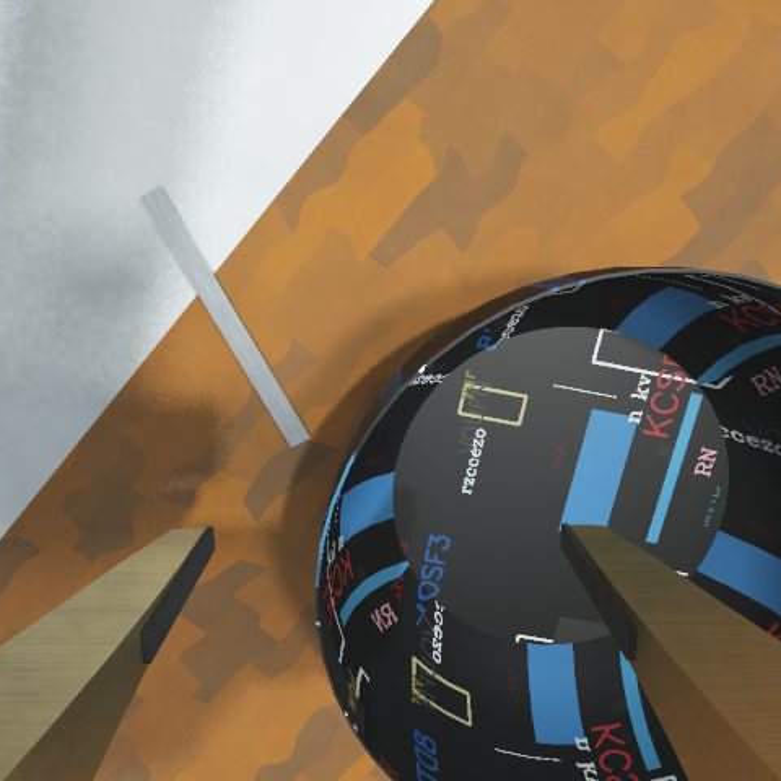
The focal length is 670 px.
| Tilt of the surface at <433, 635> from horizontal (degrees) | 54 |
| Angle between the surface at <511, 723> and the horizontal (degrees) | 69 |
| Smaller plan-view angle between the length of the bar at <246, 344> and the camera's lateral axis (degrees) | 62 |
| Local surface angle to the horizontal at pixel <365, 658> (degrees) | 79 |
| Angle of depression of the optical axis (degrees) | 77 |
